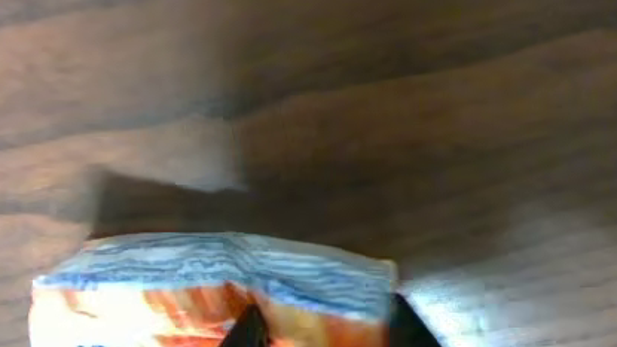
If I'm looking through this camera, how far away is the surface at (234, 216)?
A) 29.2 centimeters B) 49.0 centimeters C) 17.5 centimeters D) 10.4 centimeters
D) 10.4 centimeters
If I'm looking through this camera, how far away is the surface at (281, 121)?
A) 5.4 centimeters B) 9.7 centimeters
B) 9.7 centimeters
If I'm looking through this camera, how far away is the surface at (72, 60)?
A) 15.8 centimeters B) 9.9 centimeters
B) 9.9 centimeters
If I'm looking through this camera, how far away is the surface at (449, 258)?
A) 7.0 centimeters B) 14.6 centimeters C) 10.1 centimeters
C) 10.1 centimeters
